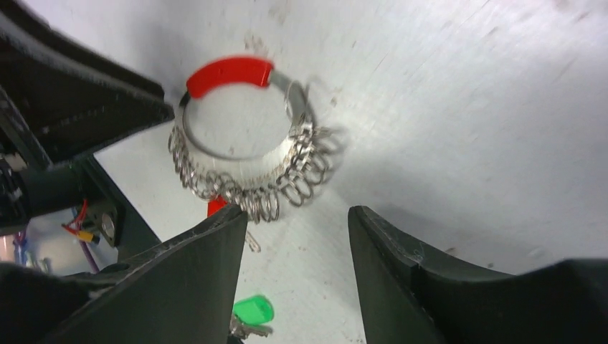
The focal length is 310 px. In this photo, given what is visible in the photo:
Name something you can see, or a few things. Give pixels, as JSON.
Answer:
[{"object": "keyring", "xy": [244, 137]}]

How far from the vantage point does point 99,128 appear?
0.19m

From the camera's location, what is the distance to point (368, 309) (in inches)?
4.28

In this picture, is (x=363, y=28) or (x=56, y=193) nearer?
(x=363, y=28)

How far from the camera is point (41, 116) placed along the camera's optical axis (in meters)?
0.17

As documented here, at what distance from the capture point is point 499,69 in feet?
0.39

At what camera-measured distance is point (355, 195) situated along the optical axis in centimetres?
17.0

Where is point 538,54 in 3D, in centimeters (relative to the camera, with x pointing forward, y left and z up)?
(11.2, -8.6, 4.3)

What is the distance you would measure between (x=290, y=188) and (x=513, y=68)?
0.13 meters

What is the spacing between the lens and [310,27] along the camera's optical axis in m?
0.17

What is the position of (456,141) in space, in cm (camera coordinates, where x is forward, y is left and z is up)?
(13.4, -6.7, 1.3)

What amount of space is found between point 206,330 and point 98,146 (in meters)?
0.16

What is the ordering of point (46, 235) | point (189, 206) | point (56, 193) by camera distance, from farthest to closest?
point (46, 235)
point (56, 193)
point (189, 206)

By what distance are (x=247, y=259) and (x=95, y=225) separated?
0.28m

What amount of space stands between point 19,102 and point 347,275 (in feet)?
0.67

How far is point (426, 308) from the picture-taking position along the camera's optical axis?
59 mm

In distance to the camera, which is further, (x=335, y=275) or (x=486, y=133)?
(x=335, y=275)

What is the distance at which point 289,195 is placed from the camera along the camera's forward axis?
0.654ft
